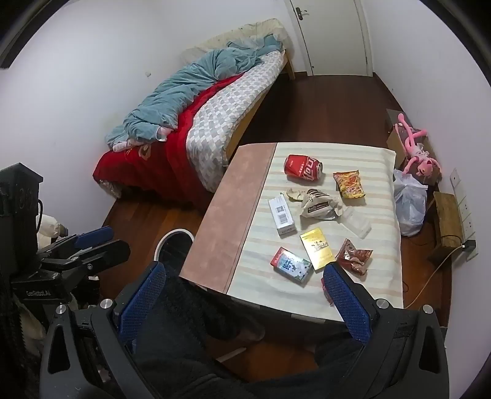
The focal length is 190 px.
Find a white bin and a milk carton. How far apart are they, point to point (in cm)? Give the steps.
White bin: pixel (173, 249), depth ~ 89.3 cm
Milk carton: pixel (291, 264), depth ~ 39.3 cm
Offset in the image plane ~ 46.5 cm
Depth offset = 89.3 - 39.3 = 50.0 cm
Straight-line distance = sqrt(offset in the image plane**2 + depth offset**2) = sqrt(46.5**2 + 50.0**2) = 68.3 cm
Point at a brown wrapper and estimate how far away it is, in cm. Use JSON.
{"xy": [353, 256], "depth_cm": 35.5}
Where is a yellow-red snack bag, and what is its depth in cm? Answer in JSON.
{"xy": [349, 184], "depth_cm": 46.1}
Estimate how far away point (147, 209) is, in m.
1.462
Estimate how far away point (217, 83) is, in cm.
125.5
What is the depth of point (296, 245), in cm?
44.6
